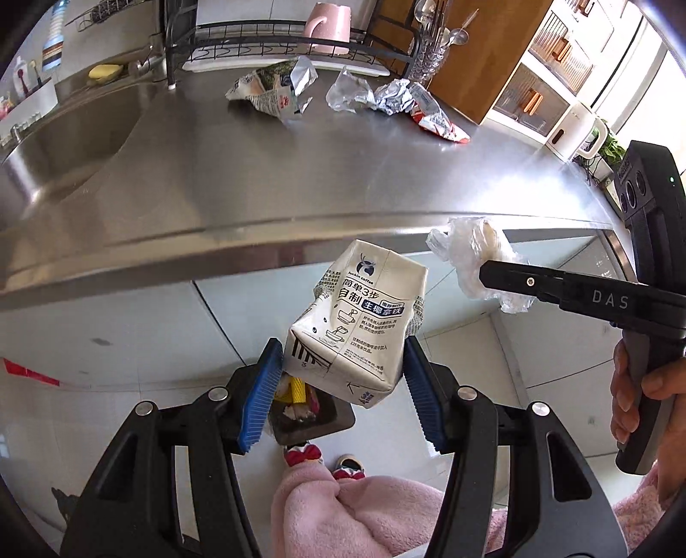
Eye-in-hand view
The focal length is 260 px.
Prompt: Determine whether the point at (194, 376) is positioned at a distance of less than 0.55 m from the camera.
Response: No.

Prompt: Do you think the point at (241, 201) or the point at (320, 332) is closer to the camera?
Response: The point at (320, 332).

Prompt: Which has the larger depth value, the point at (232, 314) or the point at (550, 375)?
Response: The point at (550, 375).

Prompt: What's the 3D distance the point at (320, 332) to the point at (550, 375) (metres)?
Response: 1.265 m.

Prompt: The point at (268, 323) further away than the point at (253, 229)?
Response: Yes.

Prompt: what is distance between the point at (268, 323) and the point at (241, 201)
(Unit: metres)
Response: 0.243 m.

